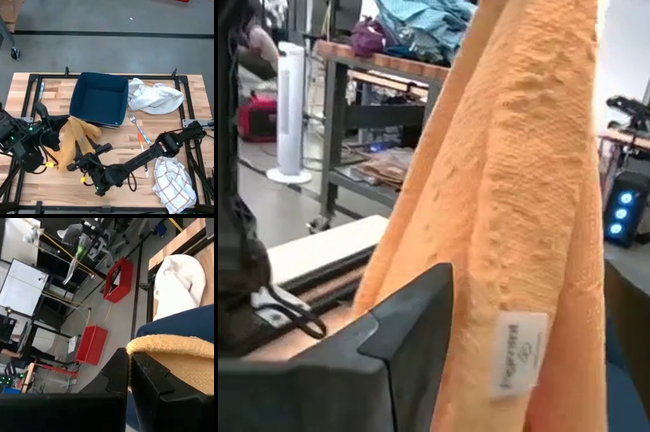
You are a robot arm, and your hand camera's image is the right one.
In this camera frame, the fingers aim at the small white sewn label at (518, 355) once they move down.
